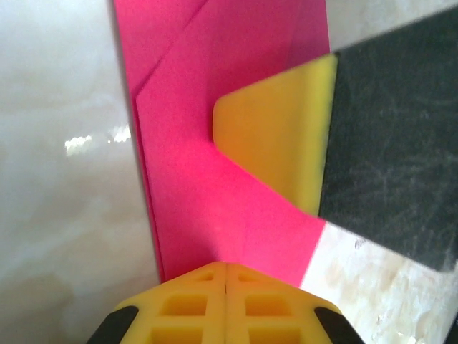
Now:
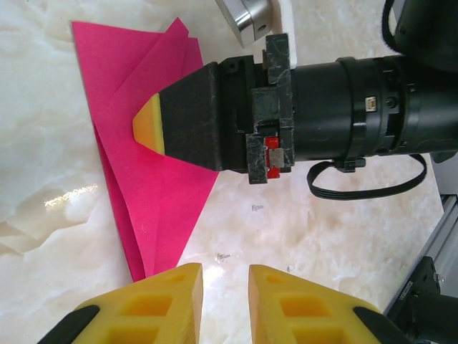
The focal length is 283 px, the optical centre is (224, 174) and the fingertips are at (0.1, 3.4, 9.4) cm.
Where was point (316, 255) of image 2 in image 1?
[404, 294]
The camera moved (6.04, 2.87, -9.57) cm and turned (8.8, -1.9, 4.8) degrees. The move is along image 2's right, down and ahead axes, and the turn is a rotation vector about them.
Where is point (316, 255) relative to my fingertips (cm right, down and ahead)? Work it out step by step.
Match in image 1: (404, 294)
Lens distortion: small
With the camera's turn undone = (404, 294) rotated by (-8.8, 1.9, -4.8) degrees = (445, 335)
Shift in x = 445 − 316 = 129 px
Pixels from centre = 445 − 224 = 221 px
Depth = (focal length × move right − pixels from centre × move ahead) ÷ shift = (283 × 6.04 − 221 × (-9.57)) ÷ 129 = (1709.32 − (-2114.97)) ÷ 129 = 3824.29 ÷ 129 = 29.6 cm
Right of the camera = (x − centre x) × depth ÷ focal length = (316 − 224) × 29.6 ÷ 283 = 9.6 cm
Down from the camera = (y − centre y) × depth ÷ focal length = (255 − 174) × 29.6 ÷ 283 = 8.5 cm
From the fingertips = (right, down, depth) − fingertips = (9.6, 8.5, 29.6) − (0.1, 3.4, 9.4) = (9.5, 5.1, 20.2) cm
Is that point where the fingertips would close? no
